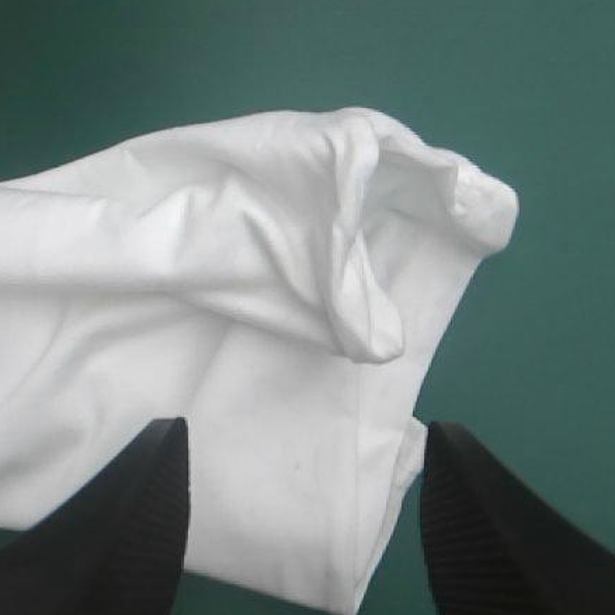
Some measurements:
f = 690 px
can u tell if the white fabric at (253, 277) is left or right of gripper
left
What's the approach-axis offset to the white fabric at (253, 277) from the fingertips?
about 10.3 centimeters
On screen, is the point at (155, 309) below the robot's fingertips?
no
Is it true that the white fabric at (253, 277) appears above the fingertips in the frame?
yes
